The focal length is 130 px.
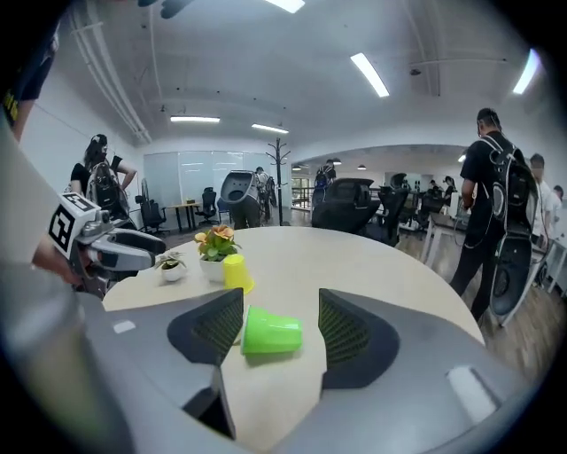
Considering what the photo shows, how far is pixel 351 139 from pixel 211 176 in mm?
4371

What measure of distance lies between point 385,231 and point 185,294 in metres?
1.672

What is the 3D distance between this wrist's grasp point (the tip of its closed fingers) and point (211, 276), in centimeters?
27.6

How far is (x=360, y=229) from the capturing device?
0.926 metres

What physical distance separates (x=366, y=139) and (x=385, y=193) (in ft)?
6.182

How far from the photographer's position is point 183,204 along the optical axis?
128.51 inches

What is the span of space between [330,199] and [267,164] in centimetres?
447.4

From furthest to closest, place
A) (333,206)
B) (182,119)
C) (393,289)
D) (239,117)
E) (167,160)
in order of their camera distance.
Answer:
(239,117) → (167,160) → (182,119) → (333,206) → (393,289)

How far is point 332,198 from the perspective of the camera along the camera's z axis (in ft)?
2.388

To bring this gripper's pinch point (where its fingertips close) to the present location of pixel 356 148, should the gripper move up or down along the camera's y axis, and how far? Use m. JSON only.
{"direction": "up", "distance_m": 2.259}

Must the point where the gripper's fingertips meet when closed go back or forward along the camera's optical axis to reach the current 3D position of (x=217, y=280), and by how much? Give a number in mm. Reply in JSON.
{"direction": "forward", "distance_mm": 202}

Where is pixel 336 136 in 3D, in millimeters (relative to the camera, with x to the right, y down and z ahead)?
(1695, -2765, 3632)

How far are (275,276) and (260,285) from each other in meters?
0.051

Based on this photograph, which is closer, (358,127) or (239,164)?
(358,127)

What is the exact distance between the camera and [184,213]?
10.993 feet

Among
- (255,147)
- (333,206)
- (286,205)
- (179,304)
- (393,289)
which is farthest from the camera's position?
(286,205)

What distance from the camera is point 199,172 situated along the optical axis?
11.574ft

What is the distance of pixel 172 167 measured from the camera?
10.041 ft

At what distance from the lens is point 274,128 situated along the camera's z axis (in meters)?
3.492

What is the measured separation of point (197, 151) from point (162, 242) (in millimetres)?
4551

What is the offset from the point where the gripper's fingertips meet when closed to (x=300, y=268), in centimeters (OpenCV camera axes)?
(6.0, 7.6, 27.3)

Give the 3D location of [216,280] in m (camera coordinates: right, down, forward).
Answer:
(-0.169, 0.144, 0.309)

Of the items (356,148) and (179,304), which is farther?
(356,148)

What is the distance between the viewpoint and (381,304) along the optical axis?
0.190ft

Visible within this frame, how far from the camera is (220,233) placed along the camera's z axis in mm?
295

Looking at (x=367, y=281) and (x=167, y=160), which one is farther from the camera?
(x=167, y=160)

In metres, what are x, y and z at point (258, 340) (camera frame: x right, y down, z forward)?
(-0.030, 0.144, 0.133)
